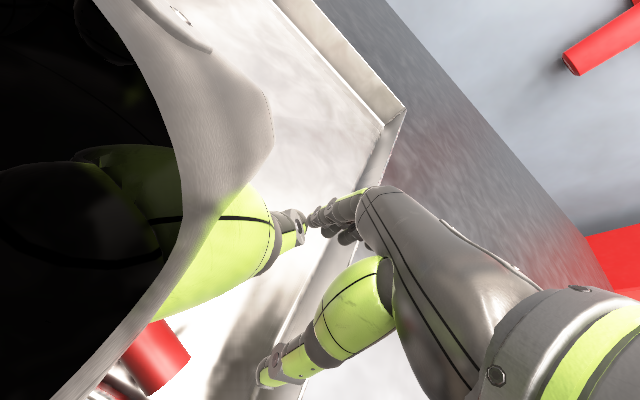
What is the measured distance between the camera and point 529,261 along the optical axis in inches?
30.19

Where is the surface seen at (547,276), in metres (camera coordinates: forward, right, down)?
(0.813, 0.733, 0.247)

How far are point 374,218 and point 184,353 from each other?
0.148 m

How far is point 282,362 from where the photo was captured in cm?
12.7

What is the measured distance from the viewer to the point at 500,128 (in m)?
1.697

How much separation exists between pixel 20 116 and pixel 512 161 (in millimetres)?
1711

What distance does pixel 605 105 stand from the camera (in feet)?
4.777

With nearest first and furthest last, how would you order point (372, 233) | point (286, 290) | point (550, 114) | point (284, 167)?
point (372, 233)
point (286, 290)
point (284, 167)
point (550, 114)

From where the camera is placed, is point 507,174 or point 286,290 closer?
point 286,290

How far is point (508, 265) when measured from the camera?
0.075 meters

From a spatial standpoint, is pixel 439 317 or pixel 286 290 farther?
pixel 286 290

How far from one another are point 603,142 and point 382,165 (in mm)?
2122

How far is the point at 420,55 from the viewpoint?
1106 mm

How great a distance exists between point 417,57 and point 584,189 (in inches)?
70.49

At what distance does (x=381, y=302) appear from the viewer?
0.093m

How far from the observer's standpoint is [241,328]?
20.7 cm

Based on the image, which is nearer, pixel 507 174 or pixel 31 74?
pixel 31 74

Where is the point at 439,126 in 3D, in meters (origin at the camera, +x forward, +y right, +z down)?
(0.811, 0.384, -0.236)

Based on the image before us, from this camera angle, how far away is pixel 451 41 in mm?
1436

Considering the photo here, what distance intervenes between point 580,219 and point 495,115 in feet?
4.059

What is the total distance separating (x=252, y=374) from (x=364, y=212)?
166 millimetres

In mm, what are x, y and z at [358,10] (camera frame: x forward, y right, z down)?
(826, 126, -620)

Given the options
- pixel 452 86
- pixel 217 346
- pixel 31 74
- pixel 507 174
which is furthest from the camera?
pixel 452 86
